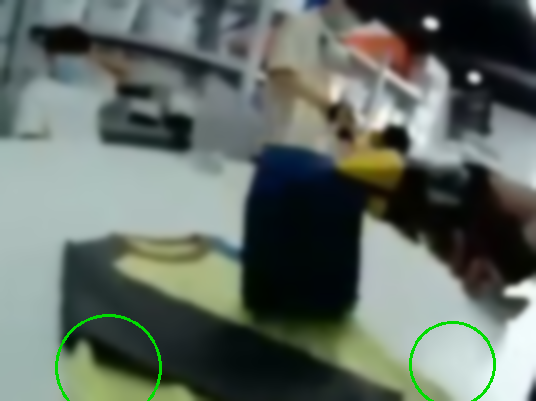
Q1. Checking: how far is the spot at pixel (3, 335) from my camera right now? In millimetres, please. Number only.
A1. 231

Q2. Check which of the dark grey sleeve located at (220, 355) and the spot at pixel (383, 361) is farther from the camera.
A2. spot at pixel (383, 361)

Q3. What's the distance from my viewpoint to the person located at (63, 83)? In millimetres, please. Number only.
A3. 1573

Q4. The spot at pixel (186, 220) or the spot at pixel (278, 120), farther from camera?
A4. spot at pixel (278, 120)

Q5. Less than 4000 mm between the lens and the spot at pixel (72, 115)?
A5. Yes

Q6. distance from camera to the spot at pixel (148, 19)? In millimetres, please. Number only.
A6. 2187

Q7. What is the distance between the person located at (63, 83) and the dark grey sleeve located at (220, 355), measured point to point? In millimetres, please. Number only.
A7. 1680

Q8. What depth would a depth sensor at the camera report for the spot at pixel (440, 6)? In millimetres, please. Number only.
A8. 4039

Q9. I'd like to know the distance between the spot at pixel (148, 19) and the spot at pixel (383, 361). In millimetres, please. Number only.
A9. 2364

